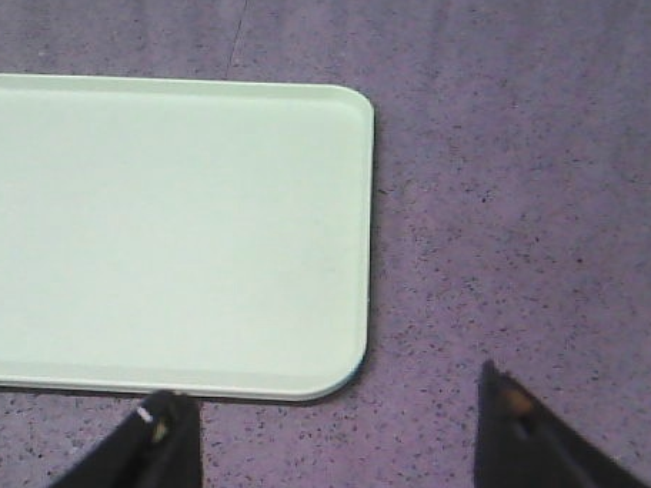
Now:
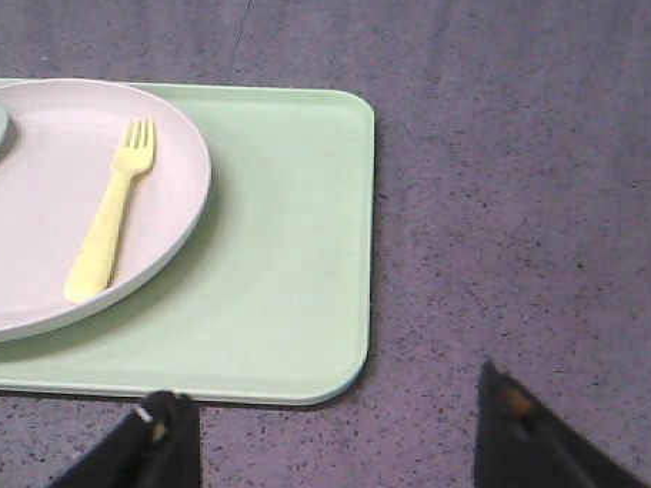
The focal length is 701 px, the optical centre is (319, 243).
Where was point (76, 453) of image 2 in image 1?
[74, 448]
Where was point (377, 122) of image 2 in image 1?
[376, 117]
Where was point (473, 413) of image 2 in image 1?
[472, 408]
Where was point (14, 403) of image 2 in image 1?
[12, 398]
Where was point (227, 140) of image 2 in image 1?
[226, 135]
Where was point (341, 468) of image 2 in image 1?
[340, 463]
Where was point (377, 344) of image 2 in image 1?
[376, 340]
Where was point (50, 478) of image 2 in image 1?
[48, 474]
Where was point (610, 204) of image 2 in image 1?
[609, 199]
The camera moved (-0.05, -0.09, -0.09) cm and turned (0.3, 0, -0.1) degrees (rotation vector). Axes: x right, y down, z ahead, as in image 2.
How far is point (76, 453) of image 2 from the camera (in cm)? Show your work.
Same point in image 1: (74, 448)
Lens distortion: small
Corrected for the turn = (74, 448) rotated by (-0.3, 0, 0.1) degrees = (73, 452)
Parallax in x = 73 - 76 = -3 px, too small to triangulate
Estimated depth ≈ 32.4 cm
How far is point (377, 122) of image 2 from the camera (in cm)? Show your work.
Same point in image 1: (376, 117)
Lens distortion: small
Corrected for the turn = (376, 117) rotated by (-0.3, 0, 0.1) degrees = (376, 121)
Parallax in x = 376 - 377 = -1 px, too small to triangulate
Estimated depth ≈ 50.2 cm
